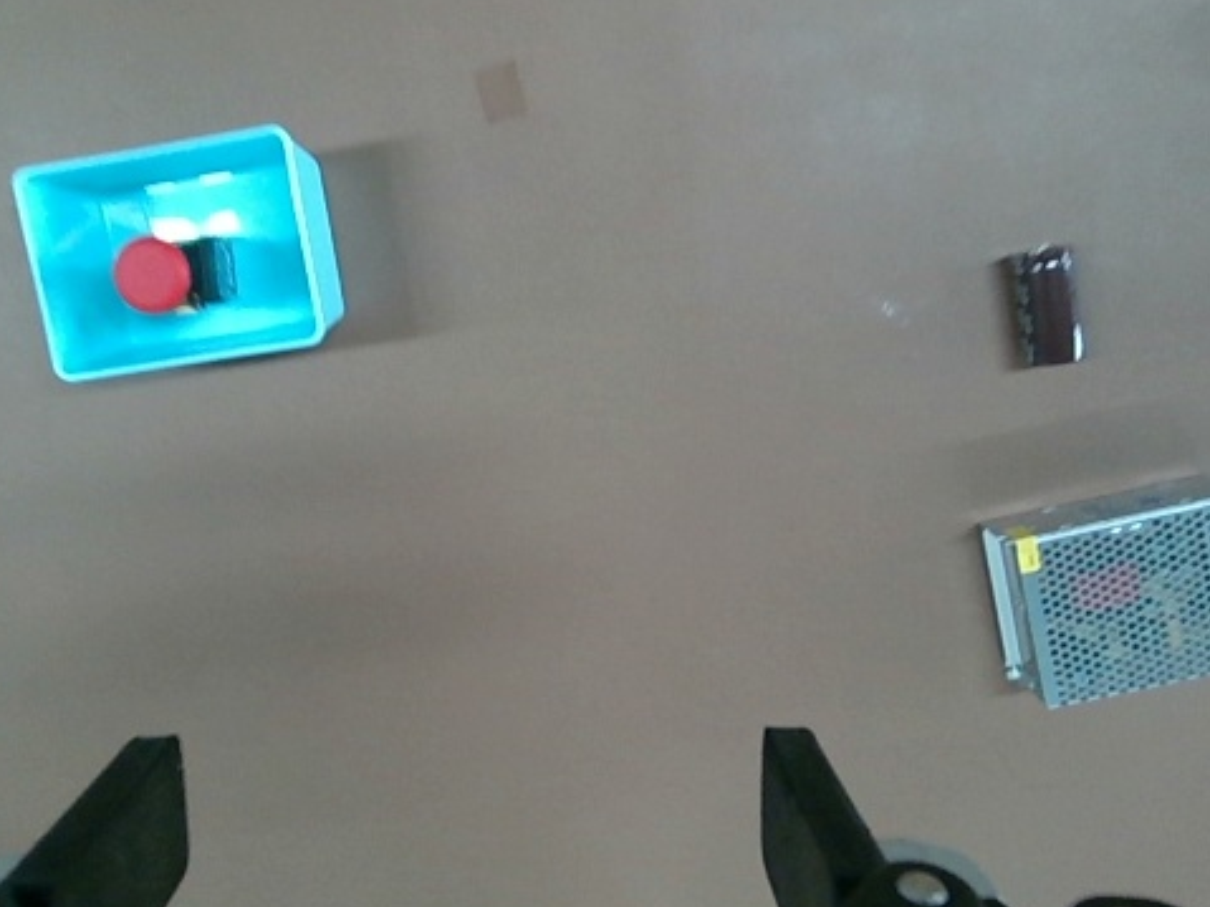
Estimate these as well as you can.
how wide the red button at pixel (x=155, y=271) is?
about 3.7 cm

